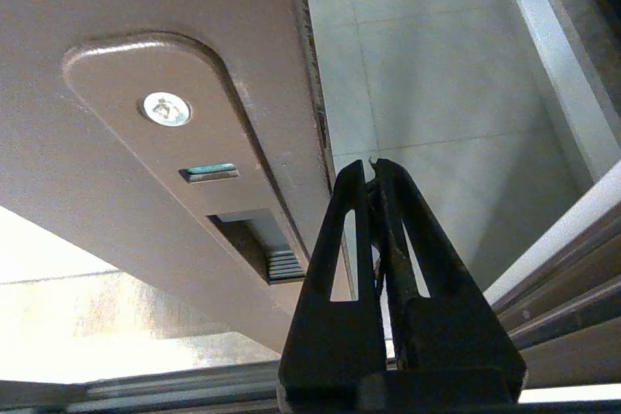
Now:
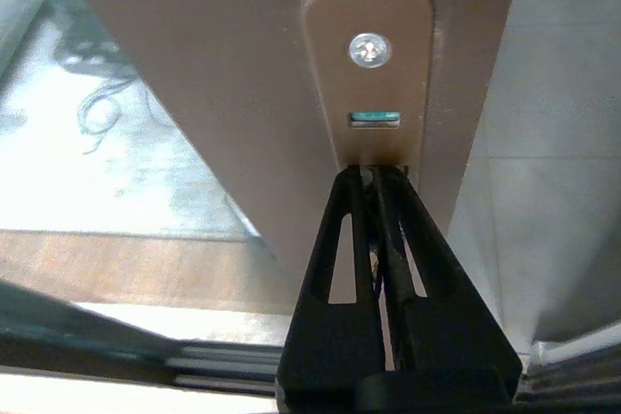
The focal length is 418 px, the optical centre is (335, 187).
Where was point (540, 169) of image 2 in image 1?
[429, 155]
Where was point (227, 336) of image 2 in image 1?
[135, 369]
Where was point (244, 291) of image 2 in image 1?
[149, 318]
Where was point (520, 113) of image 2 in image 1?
[406, 104]
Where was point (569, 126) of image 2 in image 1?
[452, 111]
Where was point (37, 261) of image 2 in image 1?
out of view
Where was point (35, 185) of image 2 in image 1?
out of view
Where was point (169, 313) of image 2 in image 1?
[70, 355]
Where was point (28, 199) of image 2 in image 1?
out of view
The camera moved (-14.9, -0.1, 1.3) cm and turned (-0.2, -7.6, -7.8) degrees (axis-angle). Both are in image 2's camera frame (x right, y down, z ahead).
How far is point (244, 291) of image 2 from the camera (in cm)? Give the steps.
Same point in image 1: (149, 318)
Lens distortion: small
With the camera's turn undone = (149, 318) rotated by (0.2, 7.6, 7.8) degrees = (197, 288)
Shift in x = 197 − 244 = -47 px
Pixels from centre = 197 − 335 = -138 px
Depth = (focal length × move right − pixels from centre × move ahead) ÷ shift = (418 × (-14.9) − (-138) × 1.3) ÷ (-47) = (-6228.2 − (-179.4)) ÷ (-47) = -6048.8 ÷ (-47) = 128.7 cm
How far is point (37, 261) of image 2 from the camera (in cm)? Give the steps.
Same point in image 1: out of view, so can't triangulate
Depth by eye ≈ 137.4 cm
